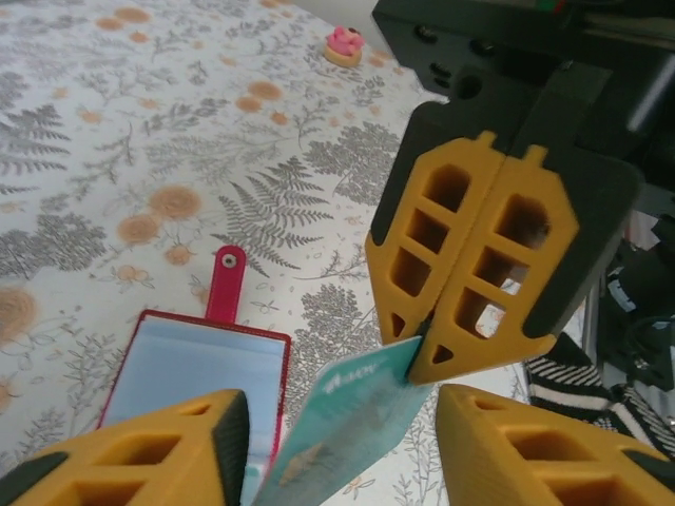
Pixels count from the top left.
> Depth of the teal card located at 353,432 from the viewer? Measure in cm. Number only.
10.0
> Verify: pixel 404,100 has smaller depth from the camera than pixel 655,26.
no
> Depth of pixel 174,67 minus depth of pixel 111,264? Measure in cm. Number only.
17.5
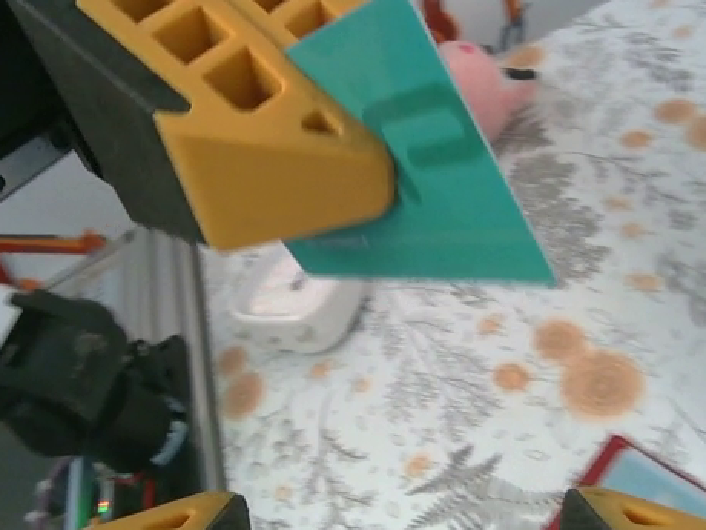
> Depth of the teal credit card located at 438,188 from the viewer? Measure in cm. Number only.
10.7
> Depth of pixel 85,274 minus depth of the pink toy located at 481,74? Measure in cm. Number only.
22.3
